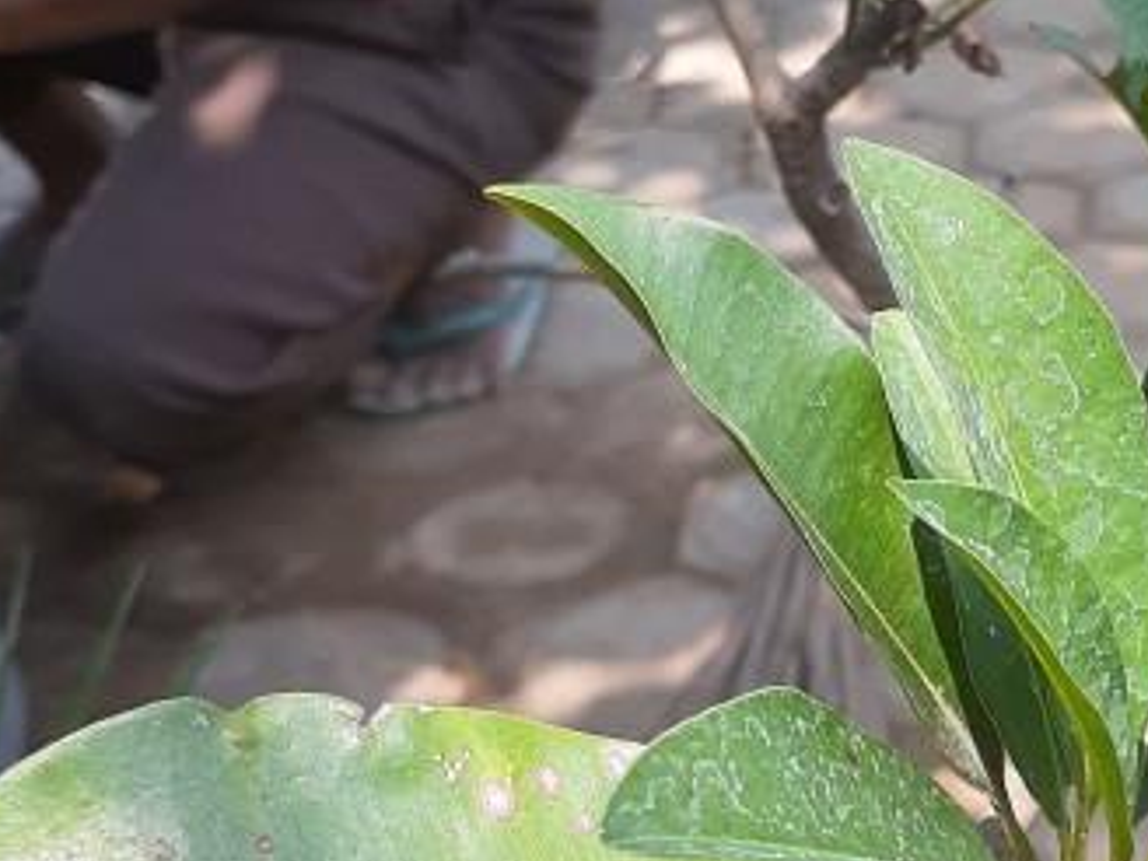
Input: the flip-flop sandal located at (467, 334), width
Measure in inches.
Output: I'd say 4 in.
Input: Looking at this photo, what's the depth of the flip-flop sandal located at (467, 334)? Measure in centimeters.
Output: Estimated at 245 cm.
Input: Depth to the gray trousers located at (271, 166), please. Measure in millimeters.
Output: Around 2188 mm.
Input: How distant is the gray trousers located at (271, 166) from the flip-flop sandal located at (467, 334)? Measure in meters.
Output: About 0.28 m.
